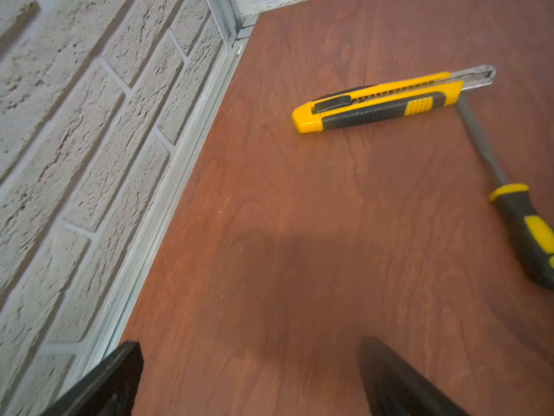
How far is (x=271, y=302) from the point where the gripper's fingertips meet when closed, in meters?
0.10

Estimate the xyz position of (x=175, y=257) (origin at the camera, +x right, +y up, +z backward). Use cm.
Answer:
(-10.8, -4.9, -23.6)

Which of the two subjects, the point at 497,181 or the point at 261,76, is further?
the point at 261,76

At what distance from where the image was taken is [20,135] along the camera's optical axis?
0.17 metres

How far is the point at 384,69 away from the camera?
26.1 cm

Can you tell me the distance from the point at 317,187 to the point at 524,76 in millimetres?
185

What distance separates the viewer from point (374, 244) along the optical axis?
18.8cm

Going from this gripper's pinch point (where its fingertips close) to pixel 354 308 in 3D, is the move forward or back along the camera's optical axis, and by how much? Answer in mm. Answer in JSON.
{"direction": "forward", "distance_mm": 79}

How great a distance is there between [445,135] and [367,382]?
199 mm

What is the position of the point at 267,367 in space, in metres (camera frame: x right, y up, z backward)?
(-0.008, -0.111, -0.171)

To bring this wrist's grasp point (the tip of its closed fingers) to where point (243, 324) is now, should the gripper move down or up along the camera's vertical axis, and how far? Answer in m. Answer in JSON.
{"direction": "down", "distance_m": 0.039}

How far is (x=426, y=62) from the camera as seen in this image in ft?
0.82

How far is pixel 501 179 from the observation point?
18.3 cm

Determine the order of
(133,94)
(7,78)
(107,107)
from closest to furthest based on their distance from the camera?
(7,78), (107,107), (133,94)

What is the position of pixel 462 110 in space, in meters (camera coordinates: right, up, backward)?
(0.154, 0.076, -0.214)

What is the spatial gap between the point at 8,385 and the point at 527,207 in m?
0.43

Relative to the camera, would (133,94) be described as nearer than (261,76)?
Yes

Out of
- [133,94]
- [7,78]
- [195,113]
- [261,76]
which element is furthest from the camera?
[195,113]

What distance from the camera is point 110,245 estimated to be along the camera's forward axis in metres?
0.26

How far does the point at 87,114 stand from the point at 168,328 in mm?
213

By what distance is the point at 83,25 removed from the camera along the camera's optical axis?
20.5cm

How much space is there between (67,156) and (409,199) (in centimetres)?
30.9

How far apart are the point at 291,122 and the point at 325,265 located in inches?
6.17

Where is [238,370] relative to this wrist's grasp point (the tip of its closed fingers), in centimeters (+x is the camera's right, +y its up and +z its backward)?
(-2.1, -6.6, -8.2)

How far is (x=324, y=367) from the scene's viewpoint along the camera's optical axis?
6.36 inches

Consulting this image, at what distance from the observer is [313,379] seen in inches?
6.31

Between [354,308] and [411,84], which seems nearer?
[354,308]
